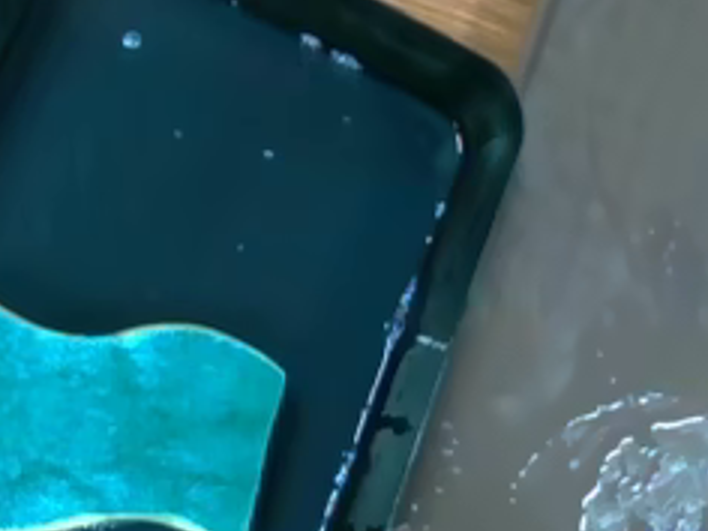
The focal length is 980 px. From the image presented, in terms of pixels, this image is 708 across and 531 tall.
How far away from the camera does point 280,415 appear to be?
351 millimetres

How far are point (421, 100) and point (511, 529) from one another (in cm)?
17.1

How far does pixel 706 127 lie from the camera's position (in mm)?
432

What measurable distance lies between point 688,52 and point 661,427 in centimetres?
16.7

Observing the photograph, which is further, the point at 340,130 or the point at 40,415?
the point at 340,130

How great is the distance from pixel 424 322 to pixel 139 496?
0.394 feet

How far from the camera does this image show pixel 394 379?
35.9cm

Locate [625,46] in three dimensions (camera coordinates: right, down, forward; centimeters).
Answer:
(11.8, -9.5, 42.4)

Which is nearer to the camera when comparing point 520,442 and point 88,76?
point 88,76

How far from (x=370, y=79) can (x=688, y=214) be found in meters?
0.154

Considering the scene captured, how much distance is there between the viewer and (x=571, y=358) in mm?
395

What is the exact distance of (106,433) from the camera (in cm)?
30.1

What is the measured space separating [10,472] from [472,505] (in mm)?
172

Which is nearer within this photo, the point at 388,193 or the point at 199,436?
the point at 199,436

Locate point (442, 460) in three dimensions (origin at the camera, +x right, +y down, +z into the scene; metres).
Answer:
(0.034, 0.075, 0.371)

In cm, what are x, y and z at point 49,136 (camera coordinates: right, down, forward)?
(-10.5, -4.4, 34.0)

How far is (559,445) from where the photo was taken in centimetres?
38.8

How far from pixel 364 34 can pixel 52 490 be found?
0.633 feet

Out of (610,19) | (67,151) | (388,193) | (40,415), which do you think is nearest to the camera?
(40,415)

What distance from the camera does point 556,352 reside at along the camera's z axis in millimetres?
394

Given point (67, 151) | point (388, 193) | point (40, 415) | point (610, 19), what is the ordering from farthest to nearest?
point (610, 19)
point (388, 193)
point (67, 151)
point (40, 415)

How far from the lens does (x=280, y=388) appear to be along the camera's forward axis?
0.321 metres

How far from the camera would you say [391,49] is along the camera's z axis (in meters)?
0.365
